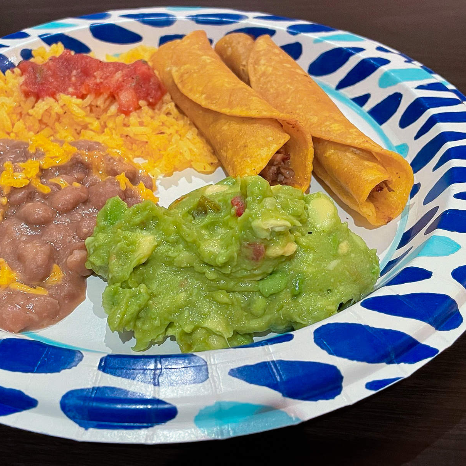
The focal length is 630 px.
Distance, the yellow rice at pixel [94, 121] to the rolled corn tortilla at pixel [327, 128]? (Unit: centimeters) 10 cm
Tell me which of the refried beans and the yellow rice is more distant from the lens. the yellow rice
